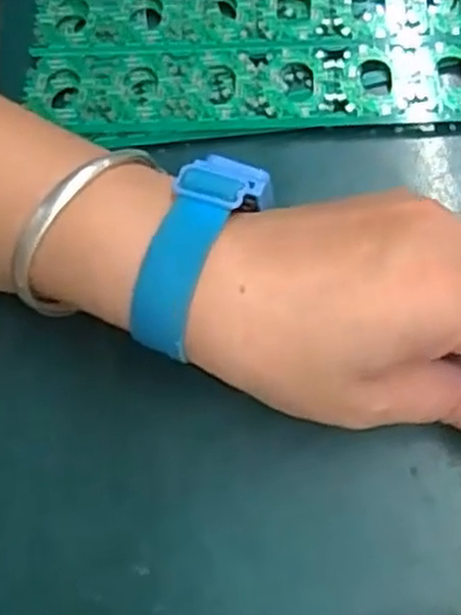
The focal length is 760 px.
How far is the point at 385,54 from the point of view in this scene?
0.320m

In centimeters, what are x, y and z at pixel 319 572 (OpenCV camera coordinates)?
(3.1, 8.7, 27.8)

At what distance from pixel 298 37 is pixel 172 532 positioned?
0.671ft

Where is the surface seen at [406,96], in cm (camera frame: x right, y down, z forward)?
(7.6, -9.0, 31.3)

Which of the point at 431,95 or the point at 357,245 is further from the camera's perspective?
the point at 431,95

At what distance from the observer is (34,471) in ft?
0.976

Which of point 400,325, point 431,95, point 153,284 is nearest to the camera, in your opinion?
point 400,325

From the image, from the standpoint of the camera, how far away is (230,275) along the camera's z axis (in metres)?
0.230

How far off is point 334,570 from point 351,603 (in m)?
0.011

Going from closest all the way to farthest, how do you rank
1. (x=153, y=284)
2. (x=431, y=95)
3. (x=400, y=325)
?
(x=400, y=325) < (x=153, y=284) < (x=431, y=95)

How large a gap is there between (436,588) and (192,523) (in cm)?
8.5

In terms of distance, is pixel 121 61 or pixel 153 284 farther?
pixel 121 61

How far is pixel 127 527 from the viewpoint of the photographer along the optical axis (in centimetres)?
28.8

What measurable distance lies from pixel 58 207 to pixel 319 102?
129mm

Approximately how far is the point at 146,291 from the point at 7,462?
3.93 inches

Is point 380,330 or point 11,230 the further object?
point 11,230

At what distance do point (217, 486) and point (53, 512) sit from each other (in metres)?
0.058

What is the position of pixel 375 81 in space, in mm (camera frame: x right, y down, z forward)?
(63, -98, 320)

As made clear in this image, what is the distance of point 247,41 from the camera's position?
326 millimetres

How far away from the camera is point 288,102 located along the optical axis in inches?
12.60

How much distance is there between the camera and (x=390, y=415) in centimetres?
24.2

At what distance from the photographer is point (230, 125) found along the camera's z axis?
1.041ft

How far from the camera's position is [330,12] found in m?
0.328
